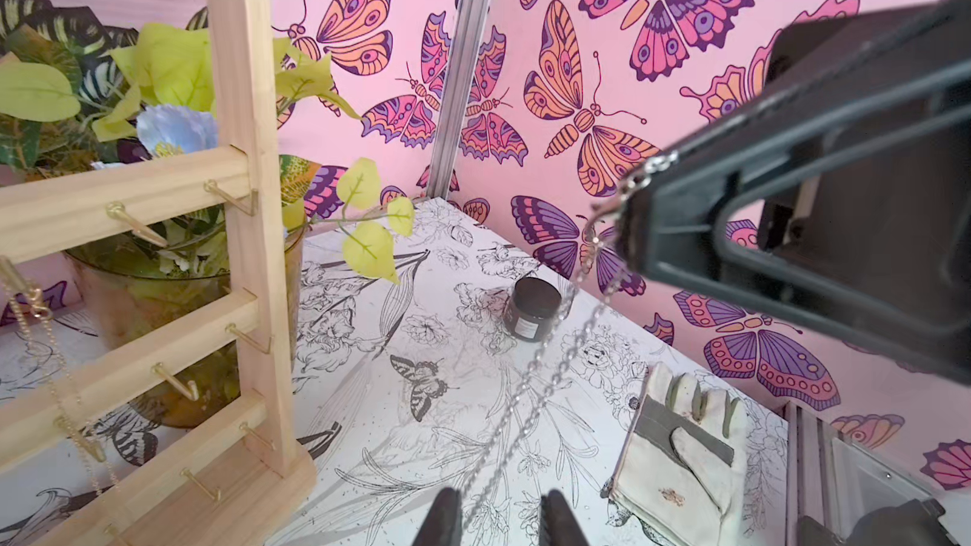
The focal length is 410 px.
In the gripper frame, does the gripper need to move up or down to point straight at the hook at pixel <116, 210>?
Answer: up
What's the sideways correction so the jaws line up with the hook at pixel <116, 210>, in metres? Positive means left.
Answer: 0.159
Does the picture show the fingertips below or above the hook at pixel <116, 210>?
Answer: below
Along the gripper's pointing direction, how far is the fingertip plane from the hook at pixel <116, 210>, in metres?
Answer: 0.100
